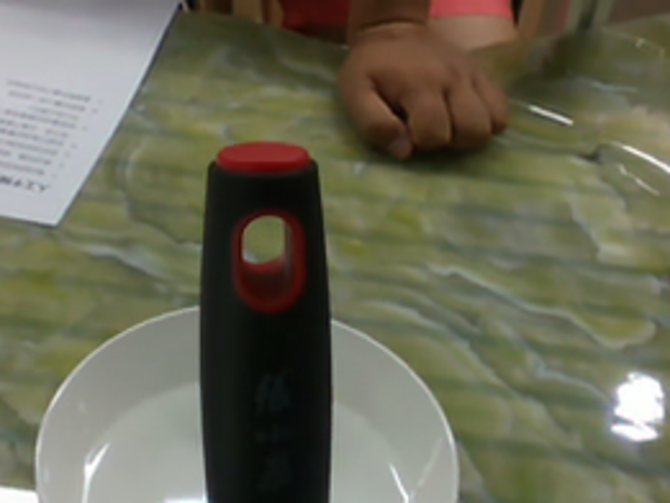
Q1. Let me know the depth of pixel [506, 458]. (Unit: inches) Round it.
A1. 24

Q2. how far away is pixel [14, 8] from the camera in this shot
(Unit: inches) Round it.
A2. 35

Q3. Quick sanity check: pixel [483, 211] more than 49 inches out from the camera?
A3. No.

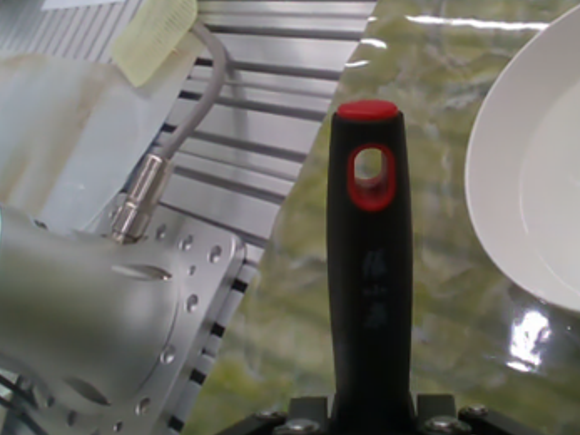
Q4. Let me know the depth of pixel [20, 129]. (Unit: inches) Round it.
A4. 49

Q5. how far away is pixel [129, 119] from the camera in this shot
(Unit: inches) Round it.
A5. 34

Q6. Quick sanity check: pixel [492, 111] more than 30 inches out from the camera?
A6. No.

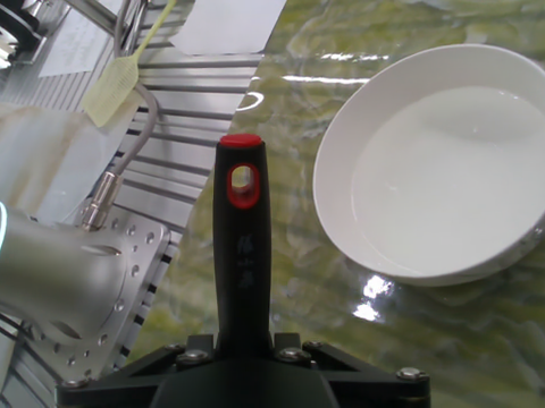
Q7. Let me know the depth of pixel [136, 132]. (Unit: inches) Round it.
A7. 31

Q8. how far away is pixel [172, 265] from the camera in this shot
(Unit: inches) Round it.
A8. 25

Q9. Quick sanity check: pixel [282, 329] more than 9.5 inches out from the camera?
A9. Yes.

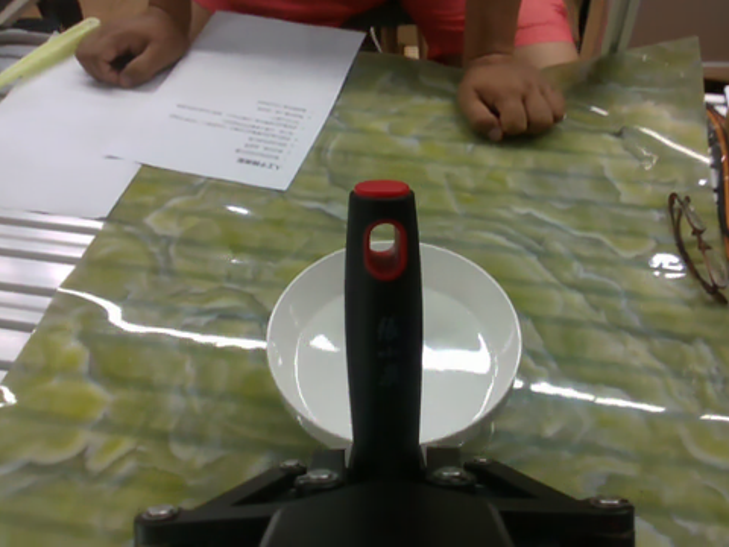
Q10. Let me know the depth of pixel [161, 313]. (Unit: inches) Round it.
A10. 24

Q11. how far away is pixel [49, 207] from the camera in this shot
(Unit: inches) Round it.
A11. 28

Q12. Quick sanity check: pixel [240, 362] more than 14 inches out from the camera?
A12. Yes.

